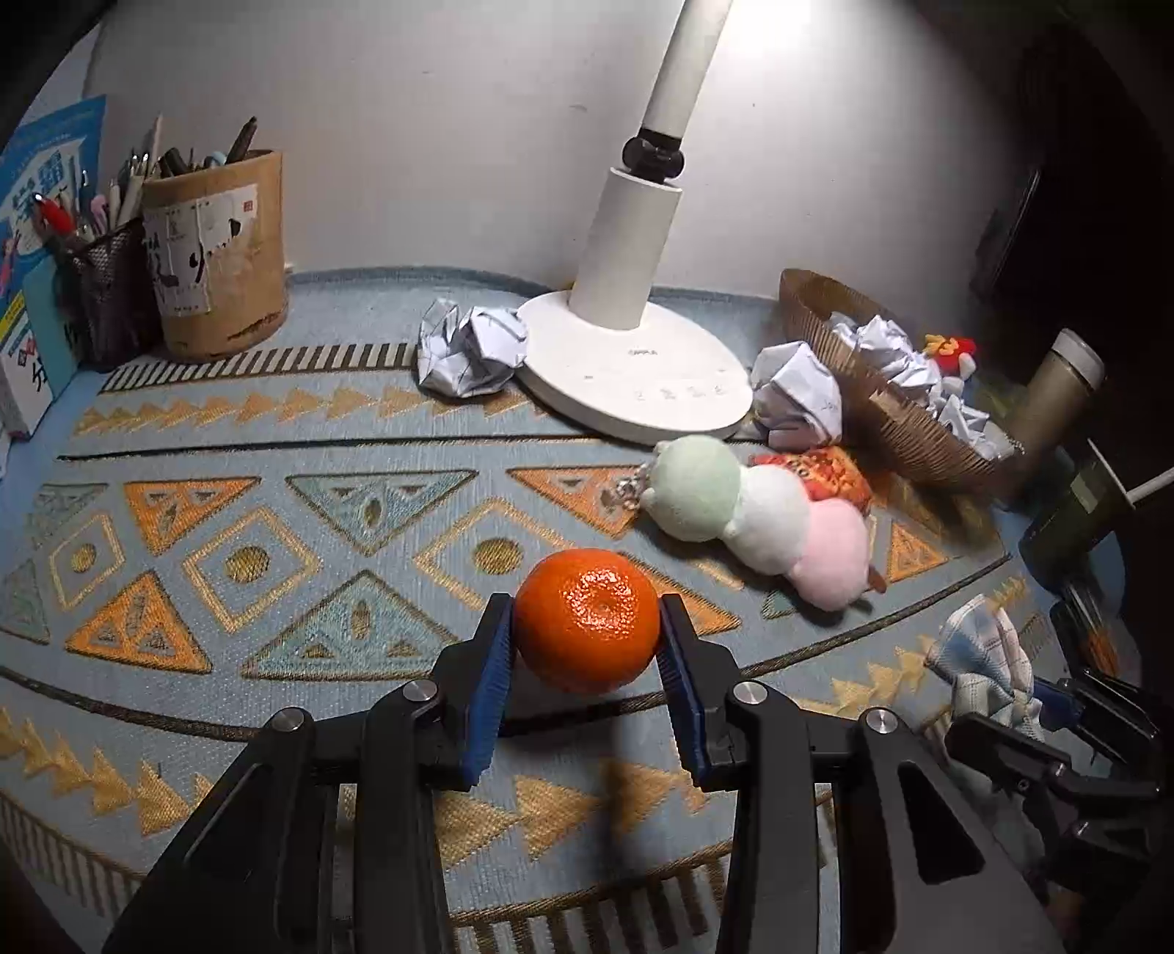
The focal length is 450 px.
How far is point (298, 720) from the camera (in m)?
0.064
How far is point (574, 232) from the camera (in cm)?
30.0
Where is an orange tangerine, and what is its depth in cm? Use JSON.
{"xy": [587, 620], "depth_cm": 10.0}
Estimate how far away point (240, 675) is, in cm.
10.9
